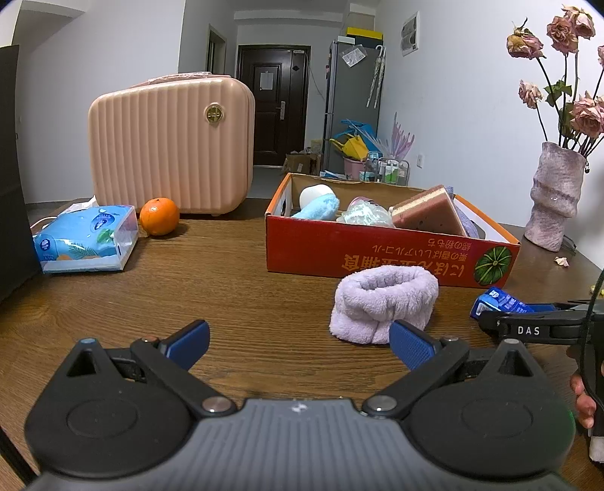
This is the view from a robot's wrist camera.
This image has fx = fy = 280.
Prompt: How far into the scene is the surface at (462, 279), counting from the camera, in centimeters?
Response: Around 31.1 centimeters

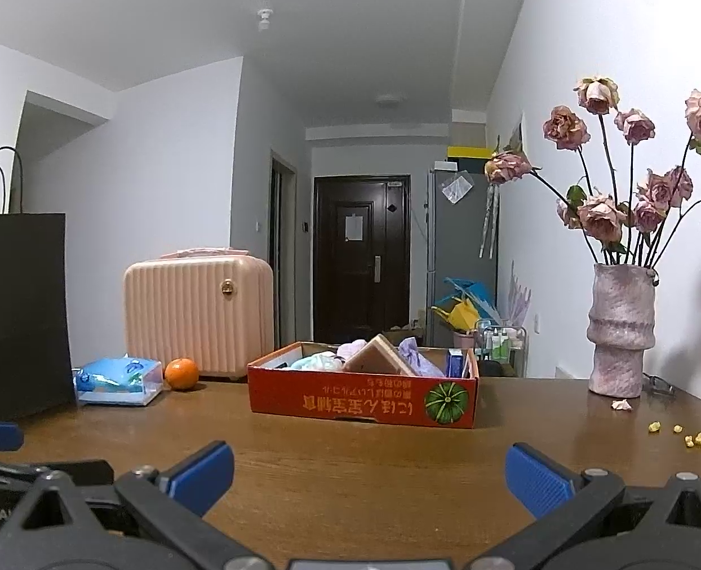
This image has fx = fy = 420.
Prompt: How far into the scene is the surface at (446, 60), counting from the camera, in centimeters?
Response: Around 301.5 centimeters

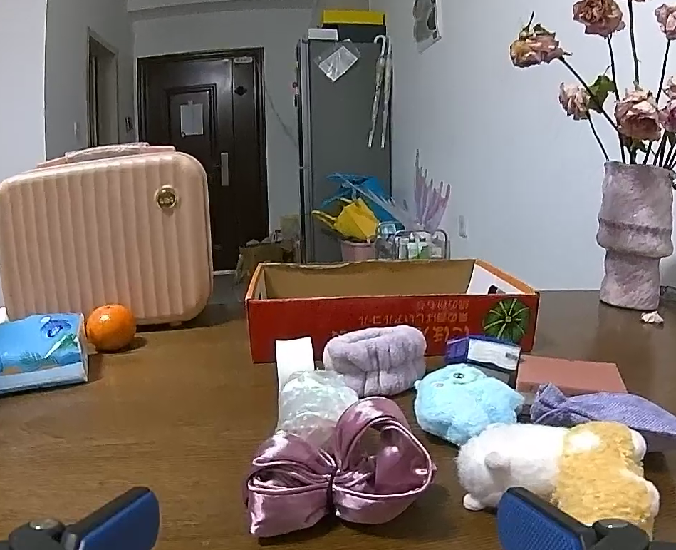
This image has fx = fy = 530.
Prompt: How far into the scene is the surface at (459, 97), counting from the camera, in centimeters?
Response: Around 211.4 centimeters

